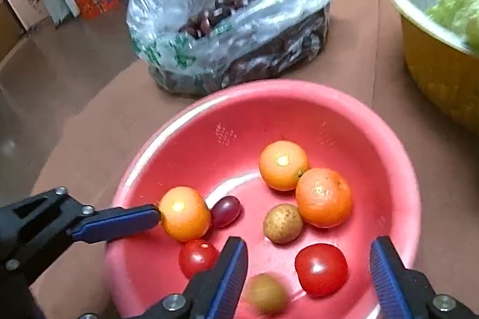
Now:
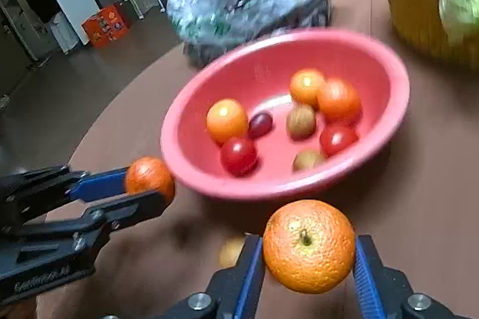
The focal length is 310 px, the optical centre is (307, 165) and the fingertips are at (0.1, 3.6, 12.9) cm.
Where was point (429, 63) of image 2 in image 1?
[446, 126]
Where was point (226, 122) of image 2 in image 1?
[181, 223]
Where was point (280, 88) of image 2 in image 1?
[251, 158]
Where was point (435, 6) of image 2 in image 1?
[475, 79]
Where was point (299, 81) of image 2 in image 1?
[273, 159]
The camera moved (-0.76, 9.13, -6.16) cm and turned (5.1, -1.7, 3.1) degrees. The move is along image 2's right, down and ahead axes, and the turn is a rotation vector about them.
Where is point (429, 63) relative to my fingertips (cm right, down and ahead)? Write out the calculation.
In image 1: (446, 126)
Lens distortion: too large to triangulate
Estimated depth ≈ 30.2 cm
Right of the camera ≈ 13.1 cm
Down from the camera ≈ -10.9 cm
From the fingertips = (right, down, depth) − fingertips = (13.1, -10.9, 30.2) − (0.1, 3.6, 12.9) = (13.0, -14.5, 17.3) cm
Between the fingers? no
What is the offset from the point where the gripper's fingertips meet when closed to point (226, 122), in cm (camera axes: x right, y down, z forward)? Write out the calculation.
In image 1: (181, 223)
Lens distortion: noticeable, but triangulation still works here
Without the rotation = (181, 223) rotated by (-5.1, 1.7, -3.1) degrees = (193, 258)
Shift in y = 258 − 122 = 136 px
Pixels from centre = 258 − 165 = 93 px
Depth = (focal length × move down − pixels from centre × move ahead) / shift = (310 × 9.13 − 93 × (-6.16)) / 136 = (2830.3 − (-572.88)) / 136 = 3403.18 / 136 = 25.0 cm
Right of the camera ≈ -6.8 cm
Down from the camera ≈ -3.5 cm
From the fingertips = (right, down, depth) − fingertips = (-6.8, -3.5, 25.0) − (0.1, 3.6, 12.9) = (-6.9, -7.1, 12.1) cm
Between the fingers? no
